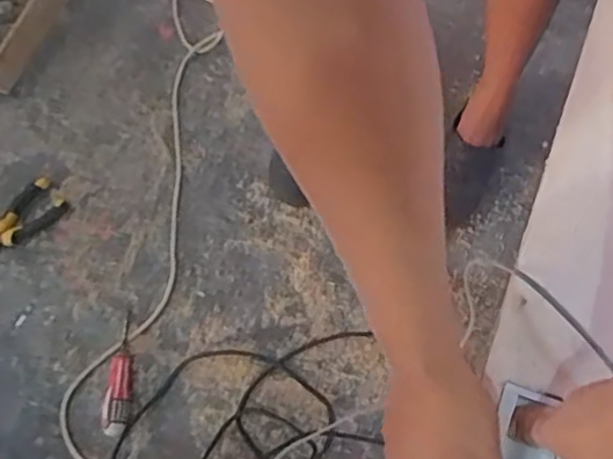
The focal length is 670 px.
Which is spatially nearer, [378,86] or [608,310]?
[378,86]

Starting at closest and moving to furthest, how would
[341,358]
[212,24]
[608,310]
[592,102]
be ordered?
1. [608,310]
2. [592,102]
3. [341,358]
4. [212,24]

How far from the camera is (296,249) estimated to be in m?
1.120

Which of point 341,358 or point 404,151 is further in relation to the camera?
point 341,358

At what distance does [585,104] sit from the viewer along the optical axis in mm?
533

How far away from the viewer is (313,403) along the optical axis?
1.028 metres

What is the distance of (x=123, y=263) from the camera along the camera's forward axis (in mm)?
1151

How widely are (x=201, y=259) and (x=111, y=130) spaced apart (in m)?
0.297

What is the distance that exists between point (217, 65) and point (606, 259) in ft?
3.059

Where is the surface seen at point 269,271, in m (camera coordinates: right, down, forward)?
(-0.056, 0.070, 1.115)

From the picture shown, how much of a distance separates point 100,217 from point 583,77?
867 millimetres

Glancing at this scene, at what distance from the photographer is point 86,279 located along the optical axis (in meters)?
1.150

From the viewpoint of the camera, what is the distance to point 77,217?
1.188 m

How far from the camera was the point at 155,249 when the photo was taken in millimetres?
1154

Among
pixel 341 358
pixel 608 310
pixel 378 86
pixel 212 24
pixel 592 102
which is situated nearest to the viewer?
pixel 378 86

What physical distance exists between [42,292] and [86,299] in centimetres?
7.6

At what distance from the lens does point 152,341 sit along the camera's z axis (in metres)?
1.094

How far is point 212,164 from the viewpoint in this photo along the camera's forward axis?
1.200 meters

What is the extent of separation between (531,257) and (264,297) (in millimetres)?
663

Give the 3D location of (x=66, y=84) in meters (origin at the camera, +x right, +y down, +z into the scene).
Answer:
(-0.417, -0.257, 1.277)

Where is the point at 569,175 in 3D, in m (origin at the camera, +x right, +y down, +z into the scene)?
(0.211, -0.043, 0.511)

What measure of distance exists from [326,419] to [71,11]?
895 mm

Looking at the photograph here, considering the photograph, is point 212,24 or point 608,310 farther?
point 212,24
